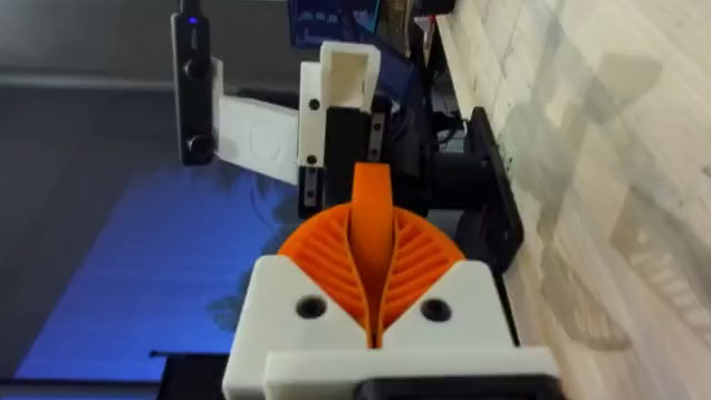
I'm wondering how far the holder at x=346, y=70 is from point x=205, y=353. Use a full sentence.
The straight-line distance between point x=205, y=353 and the holder at x=346, y=70 is 63.4 inches.
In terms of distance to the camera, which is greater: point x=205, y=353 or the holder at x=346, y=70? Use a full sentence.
Between point x=205, y=353 and the holder at x=346, y=70, the more distant from the lens is point x=205, y=353.
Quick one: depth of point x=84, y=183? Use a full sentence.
Seen from the camera, point x=84, y=183 lies at a depth of 79.9 inches.
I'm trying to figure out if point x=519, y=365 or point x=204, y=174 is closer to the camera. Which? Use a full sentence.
Comparing point x=519, y=365 with point x=204, y=174, the nearer to the camera is point x=519, y=365.
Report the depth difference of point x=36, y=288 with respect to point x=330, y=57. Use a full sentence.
Subtracting the depth of point x=330, y=57 from that of point x=36, y=288 gives 63.2 inches.
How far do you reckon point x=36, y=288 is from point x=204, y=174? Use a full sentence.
Between point x=36, y=288 and point x=204, y=174, the distance is 34.5 inches.
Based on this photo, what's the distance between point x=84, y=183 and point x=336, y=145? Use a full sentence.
Point x=84, y=183 and point x=336, y=145 sit about 86.3 inches from each other.
